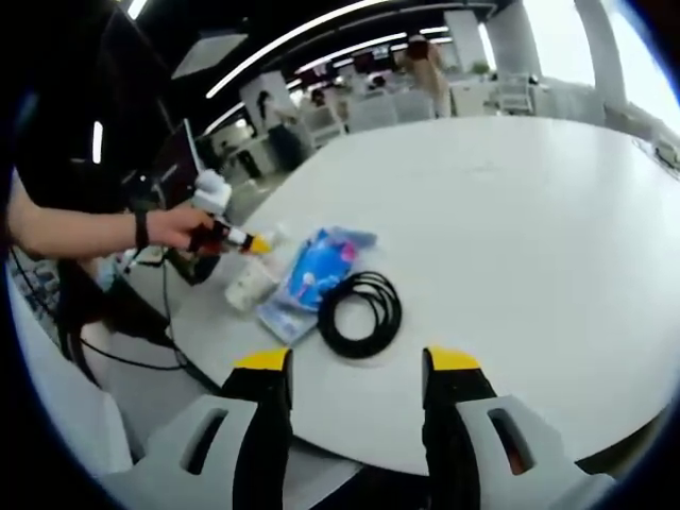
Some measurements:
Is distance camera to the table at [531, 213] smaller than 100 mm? no
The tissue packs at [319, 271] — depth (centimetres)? ~34.4 cm
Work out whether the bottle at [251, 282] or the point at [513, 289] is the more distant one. the bottle at [251, 282]
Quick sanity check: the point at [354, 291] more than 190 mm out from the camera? yes
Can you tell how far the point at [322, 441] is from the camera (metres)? ~0.176 m
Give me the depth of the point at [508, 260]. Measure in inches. ~10.3 in
